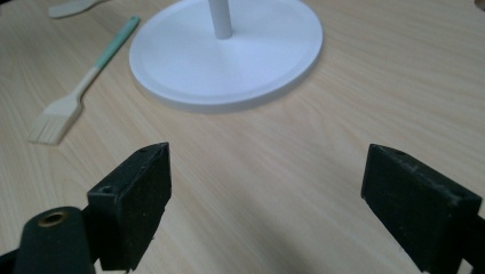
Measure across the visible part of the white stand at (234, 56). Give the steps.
Physical size ≈ 19.4 cm
Endpoints: (129, 56), (317, 56)
Apparent size = 317 - 129 = 188 px
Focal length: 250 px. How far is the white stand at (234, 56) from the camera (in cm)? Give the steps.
Depth = focal length · physical size / apparent size = 250 · 19.4 / 188 = 25.8 cm
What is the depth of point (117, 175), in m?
0.070
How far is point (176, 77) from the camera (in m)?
0.240
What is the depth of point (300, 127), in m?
0.206
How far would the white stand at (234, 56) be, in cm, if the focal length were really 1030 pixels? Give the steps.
Depth = focal length · physical size / apparent size = 1030 · 19.4 / 188 = 106.3 cm
